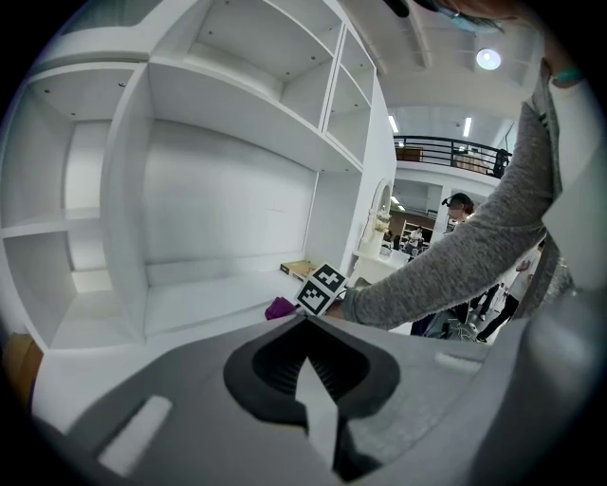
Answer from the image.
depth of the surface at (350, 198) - 58.5 centimetres.
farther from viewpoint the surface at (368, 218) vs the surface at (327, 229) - The surface at (368, 218).
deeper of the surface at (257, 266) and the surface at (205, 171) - The surface at (257, 266).
